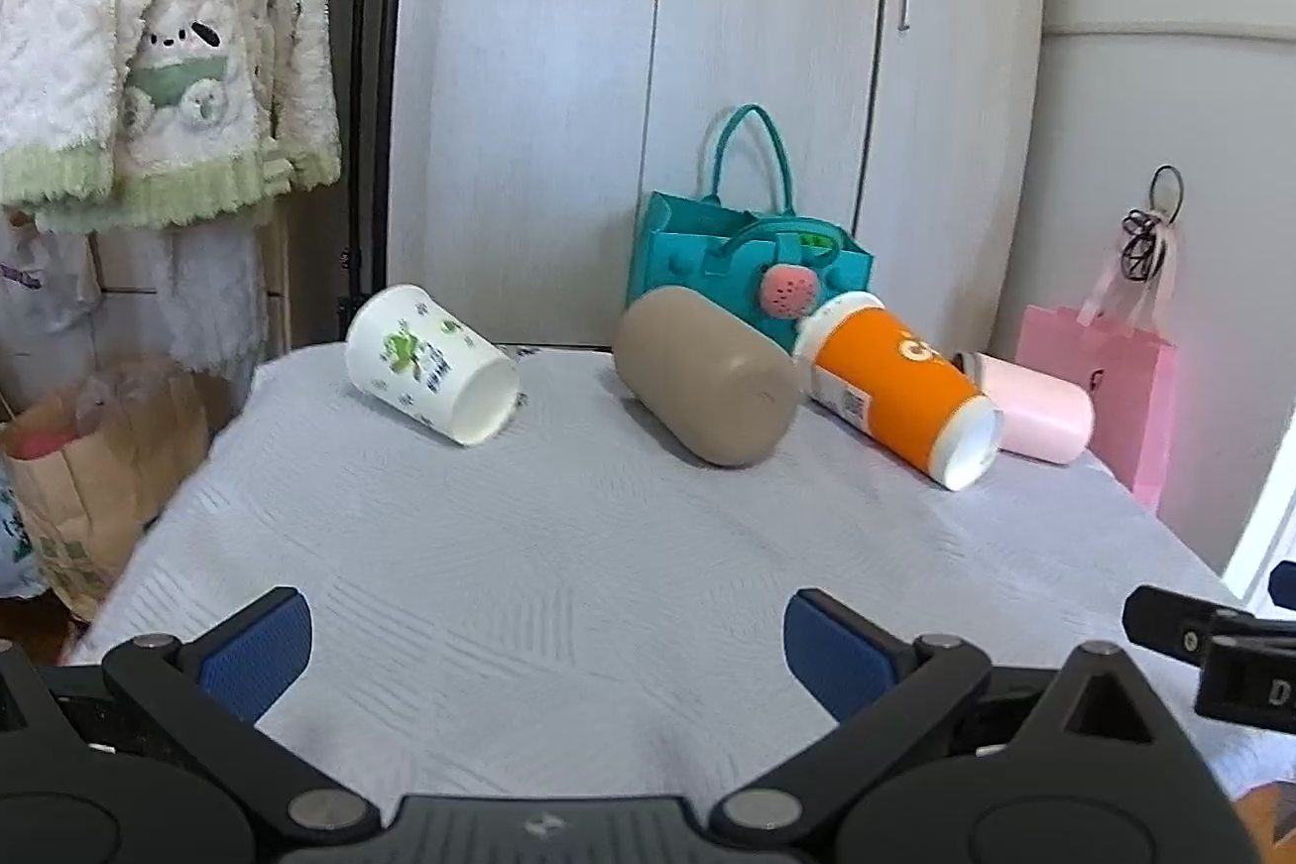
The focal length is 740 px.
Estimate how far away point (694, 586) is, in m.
0.294
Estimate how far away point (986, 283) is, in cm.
109.3
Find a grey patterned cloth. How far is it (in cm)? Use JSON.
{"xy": [549, 608], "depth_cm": 27.6}
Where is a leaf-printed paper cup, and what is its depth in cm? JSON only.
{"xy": [417, 357], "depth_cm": 37.2}
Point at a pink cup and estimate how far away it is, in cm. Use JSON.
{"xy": [1045, 412], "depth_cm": 41.7}
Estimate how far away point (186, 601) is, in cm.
25.2
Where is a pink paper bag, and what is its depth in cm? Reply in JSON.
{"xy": [1122, 357], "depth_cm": 74.5}
